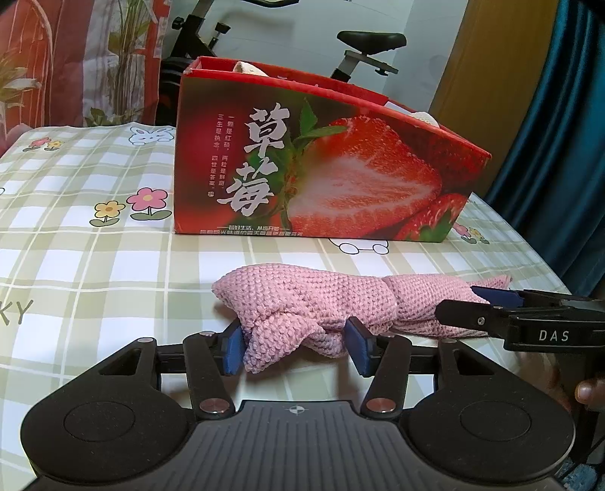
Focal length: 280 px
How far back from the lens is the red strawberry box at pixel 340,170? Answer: Maybe 21.4 centimeters.
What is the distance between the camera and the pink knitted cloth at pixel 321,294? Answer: 15.2 centimeters, roughly.
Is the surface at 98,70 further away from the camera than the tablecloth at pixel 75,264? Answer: Yep.
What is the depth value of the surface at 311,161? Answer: 20.3 centimeters from the camera.
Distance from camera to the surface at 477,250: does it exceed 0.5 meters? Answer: Nope.
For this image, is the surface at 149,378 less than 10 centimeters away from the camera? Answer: Yep.
